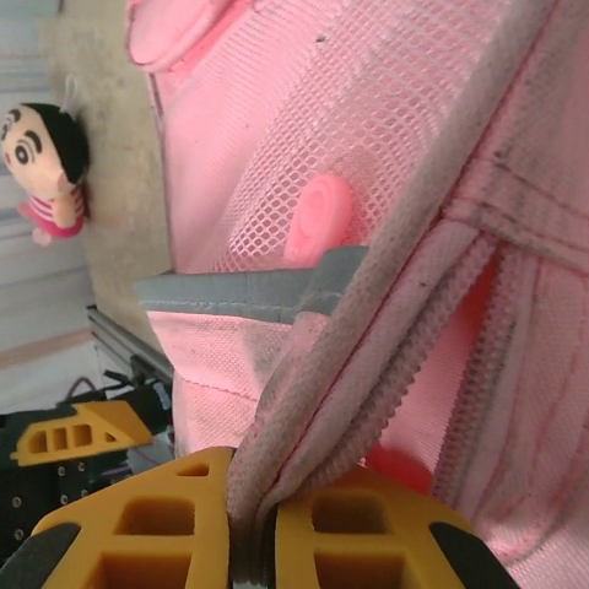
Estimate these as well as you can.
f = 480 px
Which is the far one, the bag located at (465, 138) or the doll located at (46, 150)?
doll
